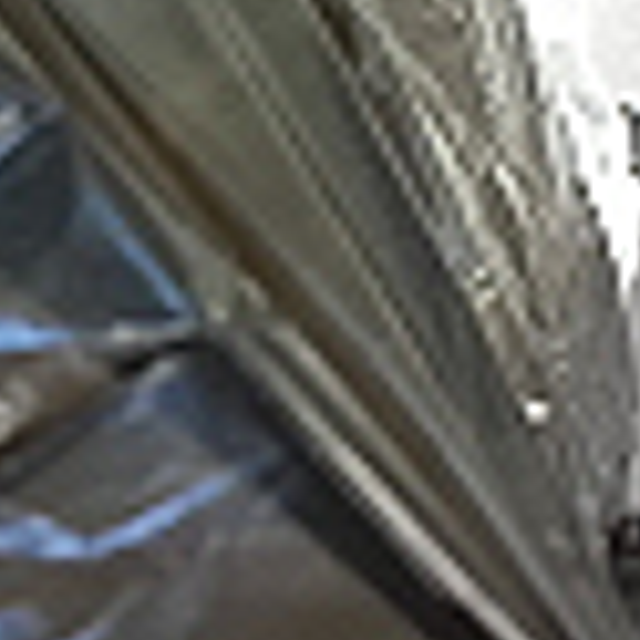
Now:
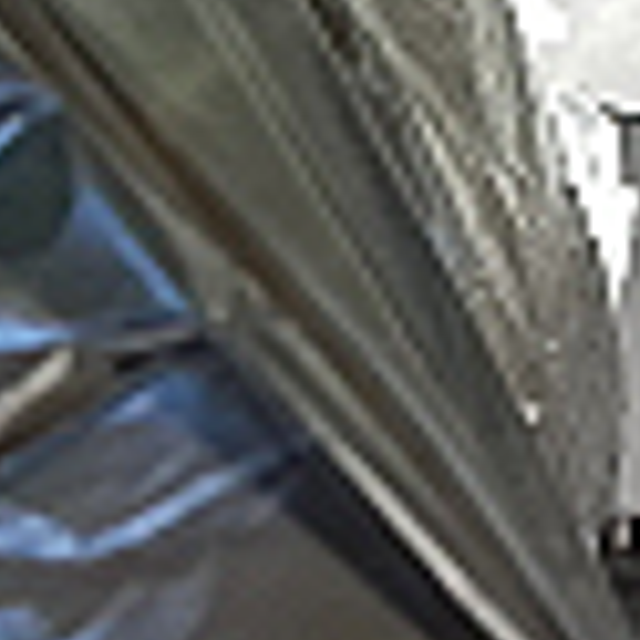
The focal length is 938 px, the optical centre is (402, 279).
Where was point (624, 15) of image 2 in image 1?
[633, 15]
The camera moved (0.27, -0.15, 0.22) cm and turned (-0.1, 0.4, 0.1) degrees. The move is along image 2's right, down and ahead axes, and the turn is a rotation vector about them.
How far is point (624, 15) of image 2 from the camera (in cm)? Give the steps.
Match in image 1: (633, 15)
Lens distortion: small
With the camera's turn undone = (633, 15) rotated by (0.1, -0.4, -0.1) degrees = (626, 13)
Disparity in x = 626 - 624 = 2 px, too small to triangulate
Depth by eye: about 88.6 cm
